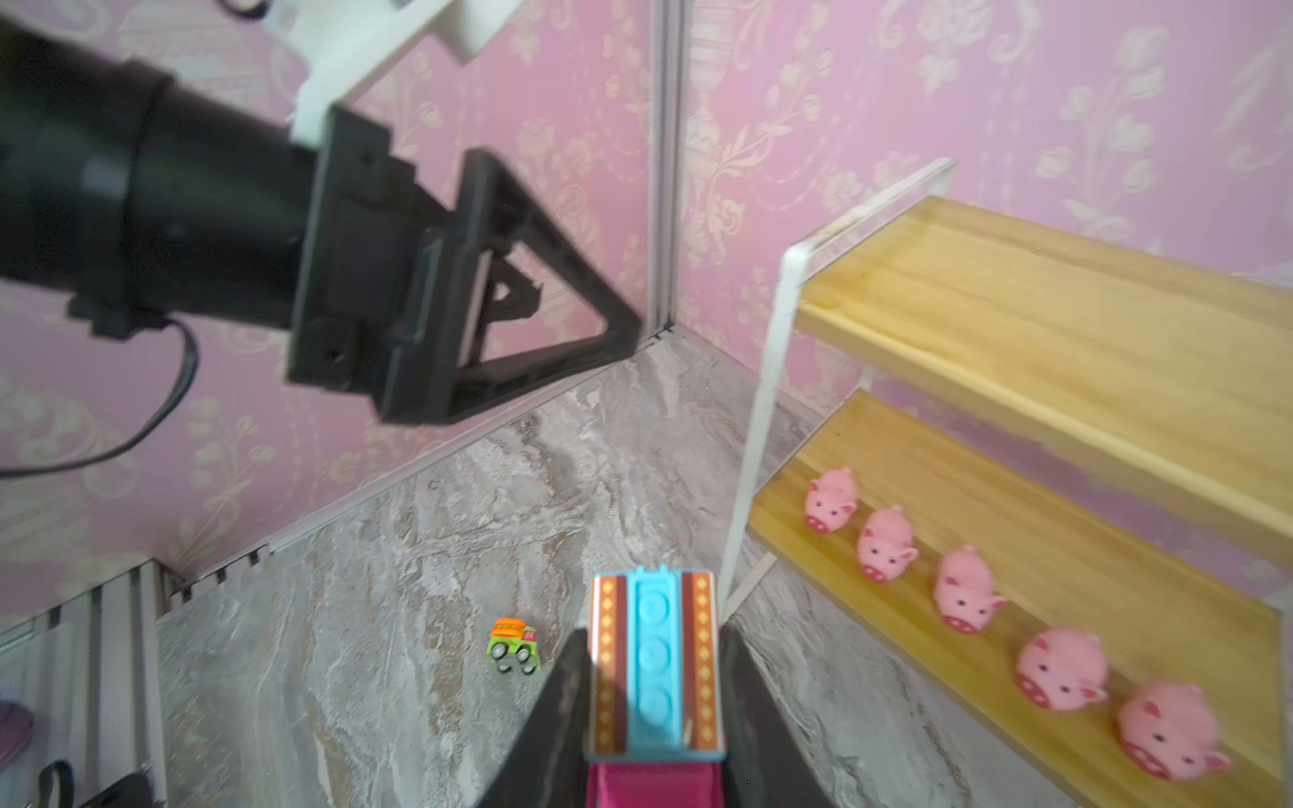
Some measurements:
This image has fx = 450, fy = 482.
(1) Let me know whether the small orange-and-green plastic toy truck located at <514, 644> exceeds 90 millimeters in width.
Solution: No
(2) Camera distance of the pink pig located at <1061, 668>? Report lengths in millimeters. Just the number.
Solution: 245
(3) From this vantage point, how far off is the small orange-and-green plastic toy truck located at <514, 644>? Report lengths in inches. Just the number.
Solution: 16.0
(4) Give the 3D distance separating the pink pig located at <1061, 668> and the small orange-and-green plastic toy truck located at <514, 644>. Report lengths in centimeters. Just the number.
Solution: 38.6
